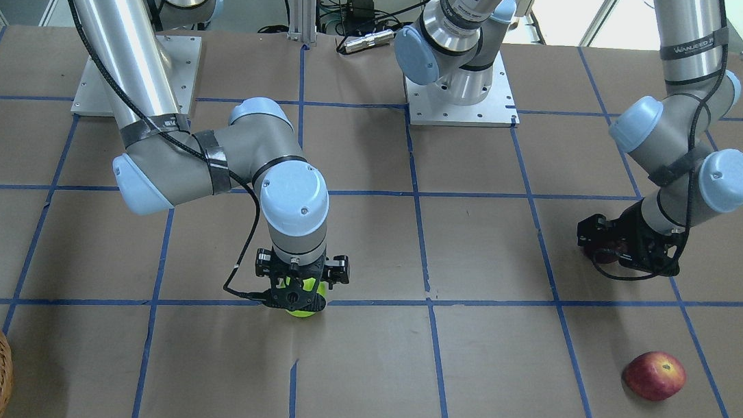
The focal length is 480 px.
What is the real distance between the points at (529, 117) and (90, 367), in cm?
102.9
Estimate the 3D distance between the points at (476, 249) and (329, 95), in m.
0.486
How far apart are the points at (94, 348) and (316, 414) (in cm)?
38.6
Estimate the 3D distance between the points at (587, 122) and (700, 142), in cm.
47.8
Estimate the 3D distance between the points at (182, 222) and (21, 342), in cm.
33.1
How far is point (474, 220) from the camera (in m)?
0.956
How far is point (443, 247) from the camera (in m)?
0.924
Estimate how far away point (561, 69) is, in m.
1.186
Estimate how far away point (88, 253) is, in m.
0.879
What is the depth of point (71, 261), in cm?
87.1
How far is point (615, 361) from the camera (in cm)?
82.7
